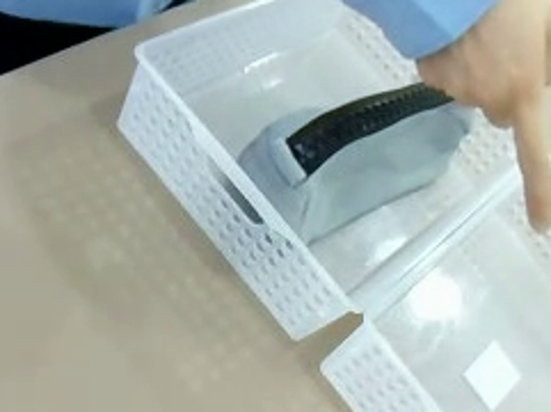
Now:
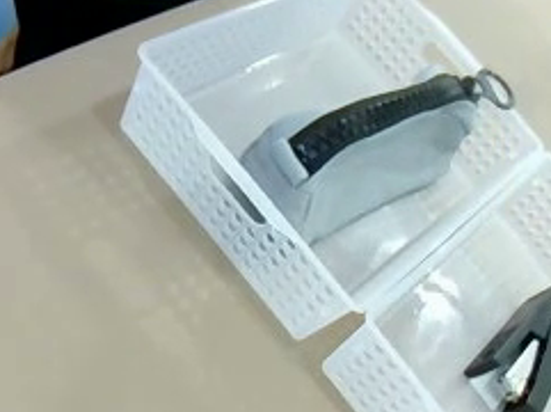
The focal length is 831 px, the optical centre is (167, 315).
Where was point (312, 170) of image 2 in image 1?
[309, 170]
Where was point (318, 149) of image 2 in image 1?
[316, 149]
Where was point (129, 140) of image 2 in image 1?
[126, 141]
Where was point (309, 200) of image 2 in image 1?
[307, 200]
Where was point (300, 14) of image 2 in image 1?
[298, 14]
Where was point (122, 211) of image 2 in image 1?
[120, 212]
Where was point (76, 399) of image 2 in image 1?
[74, 400]
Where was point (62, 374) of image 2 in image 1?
[60, 375]
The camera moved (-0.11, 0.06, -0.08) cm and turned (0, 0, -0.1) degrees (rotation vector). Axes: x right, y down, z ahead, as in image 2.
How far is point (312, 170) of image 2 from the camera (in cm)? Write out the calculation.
In image 1: (309, 170)
Lens distortion: small
With the camera's turn undone = (309, 170) rotated by (0, 0, 0.1) degrees = (309, 170)
Parallax in x = 309 − 312 = -3 px, too small to triangulate
Estimated depth ≈ 51.2 cm
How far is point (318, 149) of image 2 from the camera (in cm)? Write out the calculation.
In image 1: (316, 149)
Lens distortion: small
With the camera's turn undone = (316, 149) rotated by (0, 0, 0.1) degrees = (316, 149)
Parallax in x = 316 − 318 = -2 px, too small to triangulate
Estimated depth ≈ 51.6 cm
